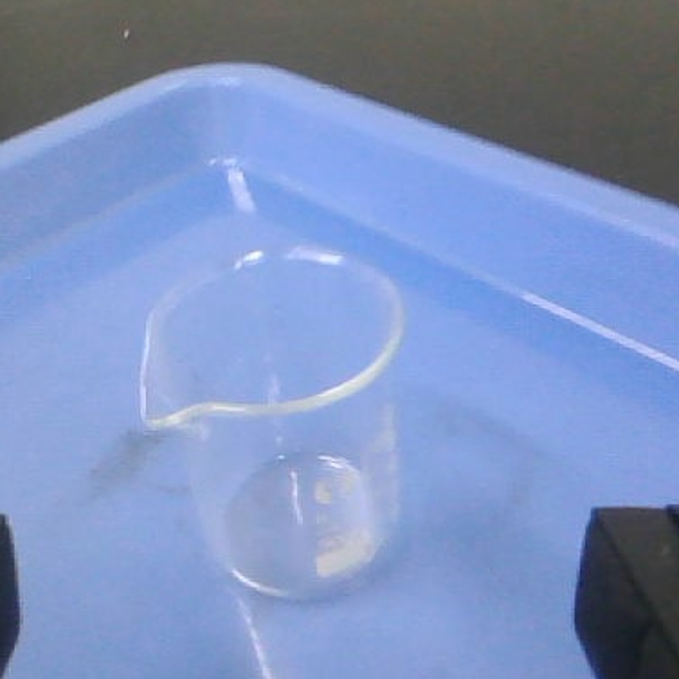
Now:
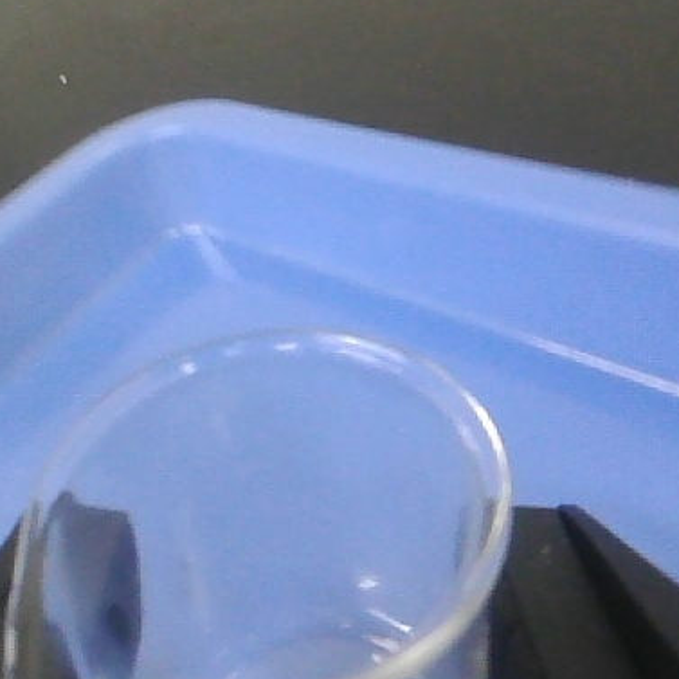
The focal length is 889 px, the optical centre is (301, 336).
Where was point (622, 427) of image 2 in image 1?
[541, 356]
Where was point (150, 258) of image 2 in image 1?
[187, 177]
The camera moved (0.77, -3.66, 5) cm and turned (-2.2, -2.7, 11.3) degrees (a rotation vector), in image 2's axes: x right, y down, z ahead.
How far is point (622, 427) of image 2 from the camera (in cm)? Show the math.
In image 1: (541, 356)
Lens distortion: small
With the camera's turn undone = (541, 356) rotated by (2.2, 2.7, -11.3) degrees = (582, 270)
Parallax in y = 270 − 427 = -157 px
Pixels from centre = 270 − 336 = -66 px
Depth = (focal length × move down − pixels from centre × move ahead) ÷ parallax = (889 × (-3.66) − (-66) × 5) ÷ (-157) = (-3253.74 − (-330)) ÷ (-157) = -2923.74 ÷ (-157) = 18.6 cm
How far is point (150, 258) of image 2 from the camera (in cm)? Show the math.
In image 1: (187, 177)
Lens distortion: small
With the camera's turn undone = (187, 177) rotated by (2.2, 2.7, -11.3) degrees = (196, 164)
Parallax in y = 164 − 258 = -94 px
Pixels from centre = 164 − 336 = -172 px
Depth = (focal length × move down − pixels from centre × move ahead) ÷ parallax = (889 × (-3.66) − (-172) × 5) ÷ (-94) = (-3253.74 − (-860)) ÷ (-94) = -2393.74 ÷ (-94) = 25.5 cm
